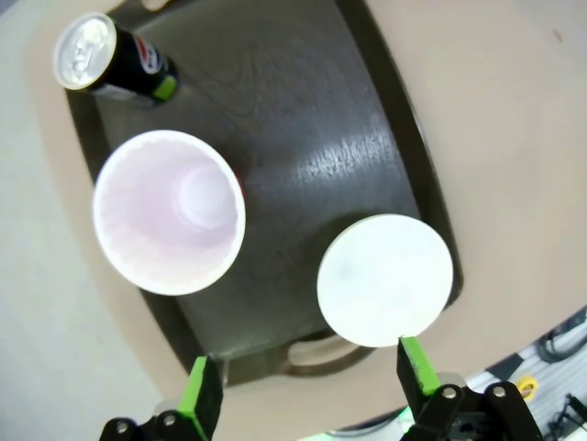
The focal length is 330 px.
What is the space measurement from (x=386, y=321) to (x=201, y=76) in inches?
9.95

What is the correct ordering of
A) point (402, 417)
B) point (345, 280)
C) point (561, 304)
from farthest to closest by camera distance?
point (402, 417) → point (561, 304) → point (345, 280)

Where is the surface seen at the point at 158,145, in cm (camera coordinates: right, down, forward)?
(-8.0, -5.1, 19.3)

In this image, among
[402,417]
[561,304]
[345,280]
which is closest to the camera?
[345,280]

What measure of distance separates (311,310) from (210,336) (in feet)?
0.342

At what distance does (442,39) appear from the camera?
26.6cm

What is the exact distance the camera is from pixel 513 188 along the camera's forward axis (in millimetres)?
291

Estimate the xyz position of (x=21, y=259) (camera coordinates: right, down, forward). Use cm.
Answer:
(-30.4, 3.7, 29.6)

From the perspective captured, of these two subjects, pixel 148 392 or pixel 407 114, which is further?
pixel 148 392

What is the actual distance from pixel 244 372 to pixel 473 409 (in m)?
0.259

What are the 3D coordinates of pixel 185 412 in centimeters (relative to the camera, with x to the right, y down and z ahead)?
(-3.2, 6.0, 9.2)

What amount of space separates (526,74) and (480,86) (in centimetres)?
7.6

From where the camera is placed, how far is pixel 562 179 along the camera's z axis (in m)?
0.294

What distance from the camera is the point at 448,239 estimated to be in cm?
27.6

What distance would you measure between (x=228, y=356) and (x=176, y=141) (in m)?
0.227

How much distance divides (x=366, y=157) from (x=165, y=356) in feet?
0.925

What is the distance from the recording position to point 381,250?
234mm

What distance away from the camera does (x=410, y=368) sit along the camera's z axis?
10.9 centimetres

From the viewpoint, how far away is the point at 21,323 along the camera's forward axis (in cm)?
31.4

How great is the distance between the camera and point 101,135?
0.885ft

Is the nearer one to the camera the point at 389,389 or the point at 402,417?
the point at 389,389

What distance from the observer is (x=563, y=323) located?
45.8 centimetres

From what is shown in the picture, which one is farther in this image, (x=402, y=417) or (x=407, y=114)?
(x=402, y=417)
